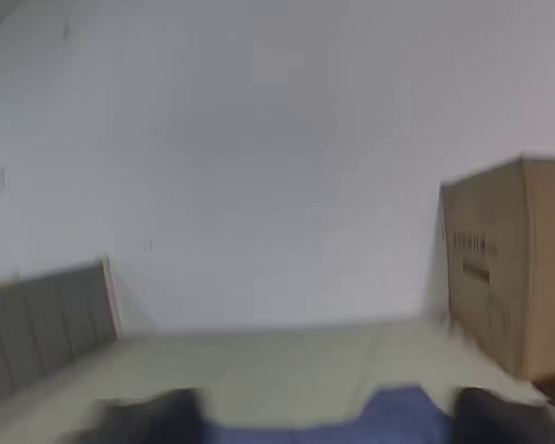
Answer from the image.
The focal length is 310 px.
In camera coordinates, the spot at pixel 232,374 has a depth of 80.7cm.
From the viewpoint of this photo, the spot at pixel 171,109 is 132.2cm away.
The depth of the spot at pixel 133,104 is 137.4cm.
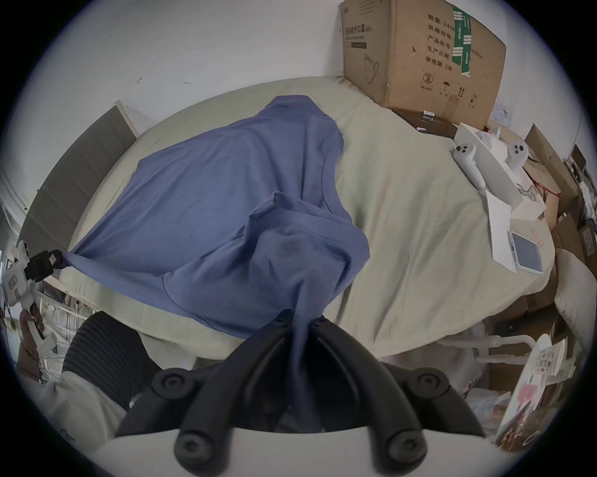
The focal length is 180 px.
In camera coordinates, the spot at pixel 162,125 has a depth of 68.3cm.
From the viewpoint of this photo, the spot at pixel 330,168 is 26.3cm away.
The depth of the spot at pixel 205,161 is 31.4cm.
